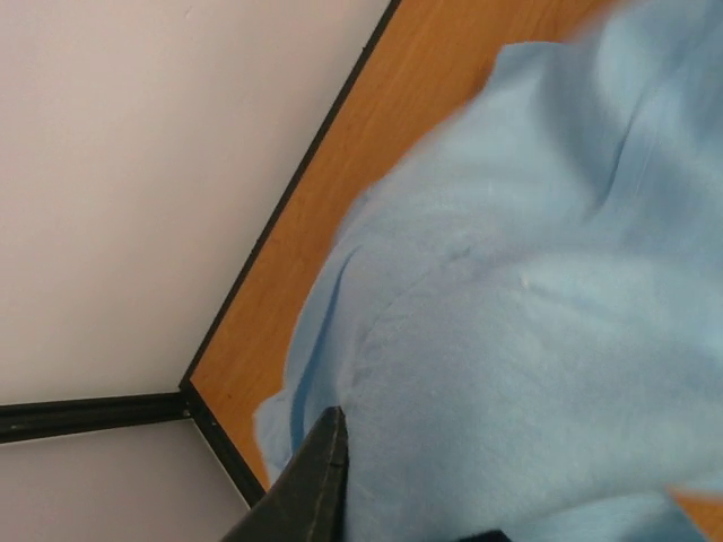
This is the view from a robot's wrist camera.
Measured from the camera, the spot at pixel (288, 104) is 52.3 cm away.
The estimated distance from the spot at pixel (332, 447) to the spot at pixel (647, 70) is 30.0 cm.
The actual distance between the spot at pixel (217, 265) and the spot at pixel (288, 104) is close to 22.5 cm.
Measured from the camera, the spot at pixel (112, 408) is 56.7 cm away.
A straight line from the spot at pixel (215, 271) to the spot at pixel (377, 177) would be 25.4 cm long.
